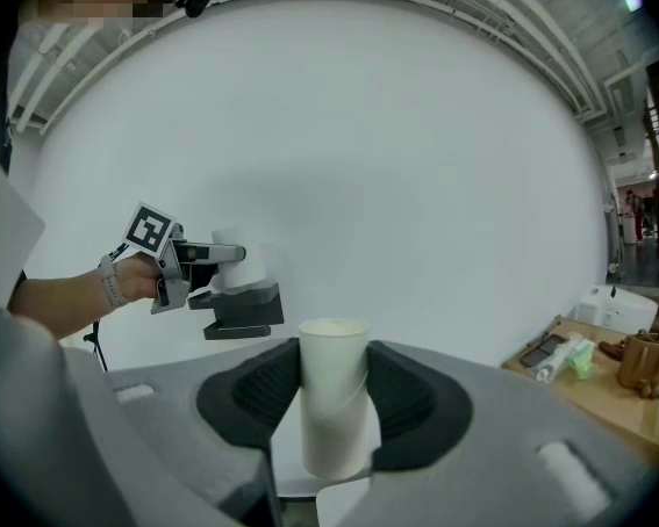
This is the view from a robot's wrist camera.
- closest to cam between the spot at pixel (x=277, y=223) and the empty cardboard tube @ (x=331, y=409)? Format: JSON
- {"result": "empty cardboard tube @ (x=331, y=409)"}
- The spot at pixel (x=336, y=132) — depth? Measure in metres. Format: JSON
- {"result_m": 0.373}
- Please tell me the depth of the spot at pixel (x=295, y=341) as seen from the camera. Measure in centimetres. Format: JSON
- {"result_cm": 10.4}
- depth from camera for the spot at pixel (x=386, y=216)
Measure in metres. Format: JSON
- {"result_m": 0.394}
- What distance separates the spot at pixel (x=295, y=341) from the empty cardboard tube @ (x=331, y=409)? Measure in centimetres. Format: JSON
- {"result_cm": 5.4}
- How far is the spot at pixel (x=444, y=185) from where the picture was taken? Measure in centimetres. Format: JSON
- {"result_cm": 40.4}
